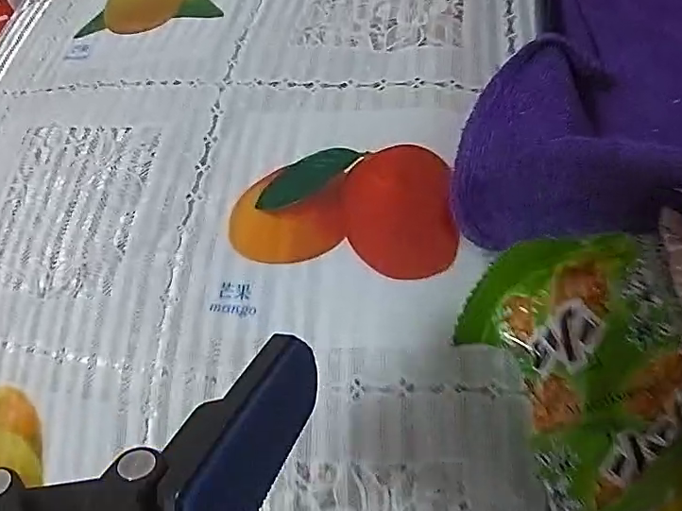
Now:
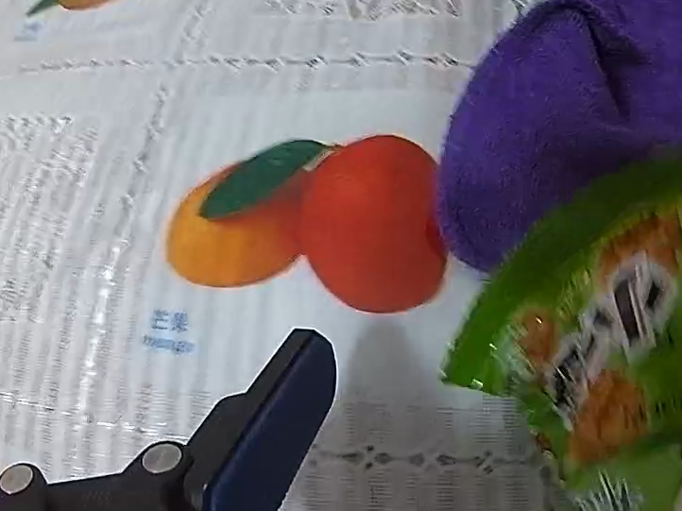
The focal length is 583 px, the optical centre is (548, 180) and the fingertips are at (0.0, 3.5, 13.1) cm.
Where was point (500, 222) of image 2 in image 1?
[498, 211]
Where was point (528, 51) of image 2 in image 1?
[519, 80]
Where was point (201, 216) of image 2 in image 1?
[257, 209]
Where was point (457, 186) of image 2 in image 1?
[465, 184]
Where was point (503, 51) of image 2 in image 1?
[500, 80]
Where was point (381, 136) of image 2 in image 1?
[403, 145]
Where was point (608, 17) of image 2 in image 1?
[583, 50]
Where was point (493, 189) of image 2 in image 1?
[493, 185]
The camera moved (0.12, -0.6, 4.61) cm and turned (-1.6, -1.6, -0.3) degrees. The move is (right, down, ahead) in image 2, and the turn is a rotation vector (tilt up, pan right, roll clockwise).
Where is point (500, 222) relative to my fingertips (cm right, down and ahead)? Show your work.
In image 1: (498, 211)
Lens distortion: small
With the camera's turn undone = (498, 211) rotated by (1.6, 1.6, 0.3) degrees = (514, 194)
Parallax in y = 194 - 222 = -28 px
Pixels from centre = 194 - 180 = 14 px
Depth = (focal length * move down - pixels from centre * move ahead) / parallax = (583 * (-0.6) - 14 * 4.61) / (-28) = (-349.8 - 64.54) / (-28) = -414.34 / (-28) = 14.8 cm
Right of the camera = (x - centre x) * depth / focal length = (500 - 548) * 14.8 / 583 = -1.2 cm
Down from the camera = (y - centre y) * depth / focal length = (222 - 180) * 14.8 / 583 = 1.1 cm
From the fingertips = (right, down, depth) - fingertips = (-1.2, 1.1, 14.8) - (0.0, 3.5, 13.1) = (-1.2, -2.4, 1.7) cm
Between the fingers? no
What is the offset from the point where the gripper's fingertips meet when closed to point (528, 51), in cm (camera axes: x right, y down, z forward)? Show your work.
In image 1: (519, 80)
Lens distortion: too large to triangulate
Depth ~ 14.1 cm
Right of the camera = (x - centre x) * depth / focal length = (528 - 548) * 14.1 / 583 = -0.5 cm
Down from the camera = (y - centre y) * depth / focal length = (51 - 180) * 14.1 / 583 = -3.1 cm
From the fingertips = (right, down, depth) - fingertips = (-0.5, -3.1, 14.1) - (0.0, 3.5, 13.1) = (-0.5, -6.6, 1.0) cm
Between the fingers? no
